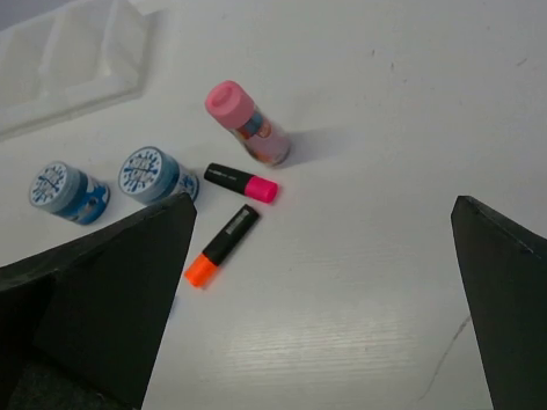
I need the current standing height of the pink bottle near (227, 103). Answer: 13 cm
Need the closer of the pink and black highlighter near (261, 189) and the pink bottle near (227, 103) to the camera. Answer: the pink bottle
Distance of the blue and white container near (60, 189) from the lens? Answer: 56 cm
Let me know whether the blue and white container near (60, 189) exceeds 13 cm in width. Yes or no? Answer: no
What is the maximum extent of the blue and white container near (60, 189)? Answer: 9 cm
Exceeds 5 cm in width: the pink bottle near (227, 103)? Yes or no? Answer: no
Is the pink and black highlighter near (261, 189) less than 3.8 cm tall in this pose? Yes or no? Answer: yes
